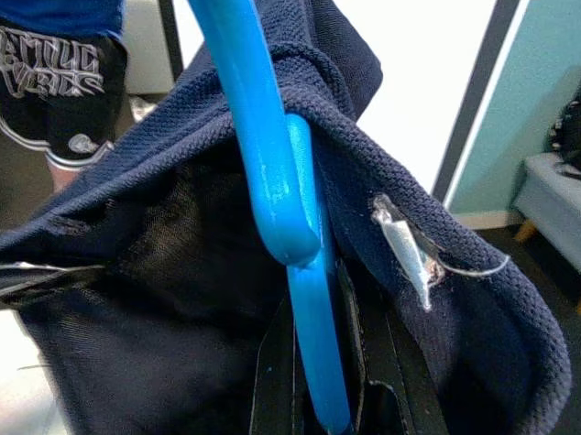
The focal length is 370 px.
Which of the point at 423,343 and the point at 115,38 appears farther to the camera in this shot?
the point at 115,38

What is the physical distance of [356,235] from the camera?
0.288 ft

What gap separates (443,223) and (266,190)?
1.35 inches

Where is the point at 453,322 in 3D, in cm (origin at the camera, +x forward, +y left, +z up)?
(8.3, -3.6, -2.4)

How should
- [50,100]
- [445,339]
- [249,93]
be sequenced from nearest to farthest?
[249,93] < [445,339] < [50,100]

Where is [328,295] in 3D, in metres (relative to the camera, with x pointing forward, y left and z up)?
(0.066, -0.007, -0.014)

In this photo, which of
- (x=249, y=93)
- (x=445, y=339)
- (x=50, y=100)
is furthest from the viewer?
(x=50, y=100)

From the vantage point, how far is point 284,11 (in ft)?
0.33

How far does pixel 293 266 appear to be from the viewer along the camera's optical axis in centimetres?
6.5

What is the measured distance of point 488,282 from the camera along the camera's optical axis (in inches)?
2.81

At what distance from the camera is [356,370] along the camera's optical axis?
0.234ft

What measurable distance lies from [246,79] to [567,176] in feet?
3.83

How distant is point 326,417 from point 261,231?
0.116 feet

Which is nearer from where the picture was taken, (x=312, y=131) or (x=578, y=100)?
(x=312, y=131)

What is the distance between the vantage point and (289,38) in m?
0.09

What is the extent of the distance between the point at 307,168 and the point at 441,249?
3.0 centimetres

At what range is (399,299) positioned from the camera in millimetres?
85

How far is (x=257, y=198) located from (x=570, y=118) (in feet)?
3.88

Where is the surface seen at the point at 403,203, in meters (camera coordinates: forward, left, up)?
(0.072, -0.022, 0.003)

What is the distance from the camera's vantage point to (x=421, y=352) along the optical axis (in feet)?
0.24

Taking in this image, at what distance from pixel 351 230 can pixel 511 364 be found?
1.72 inches

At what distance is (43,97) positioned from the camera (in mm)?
778

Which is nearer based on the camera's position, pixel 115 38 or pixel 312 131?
pixel 312 131
